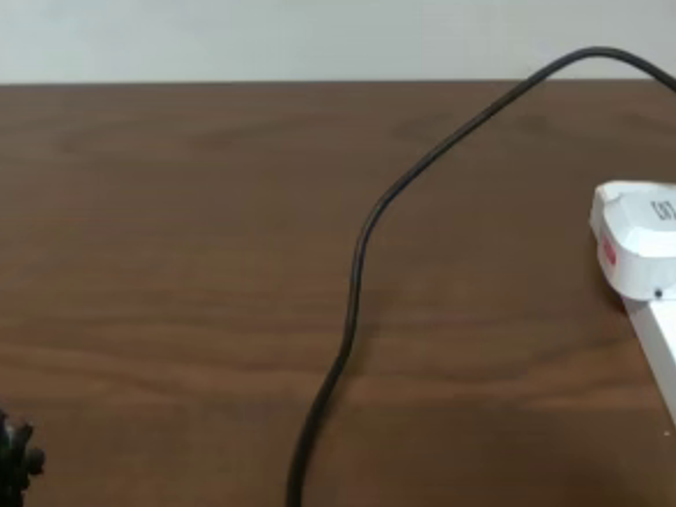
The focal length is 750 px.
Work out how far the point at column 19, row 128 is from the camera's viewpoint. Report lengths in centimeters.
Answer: Estimated at 56.1 centimeters.
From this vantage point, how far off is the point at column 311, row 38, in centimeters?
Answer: Around 59.0 centimeters.
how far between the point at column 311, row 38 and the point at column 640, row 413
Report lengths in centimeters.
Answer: Somewhere around 39.6 centimeters.
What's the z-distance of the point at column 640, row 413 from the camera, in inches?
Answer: 12.2 inches, roughly.
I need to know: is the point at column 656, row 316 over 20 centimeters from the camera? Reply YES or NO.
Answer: YES
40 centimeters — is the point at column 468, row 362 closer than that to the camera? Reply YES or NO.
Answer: YES
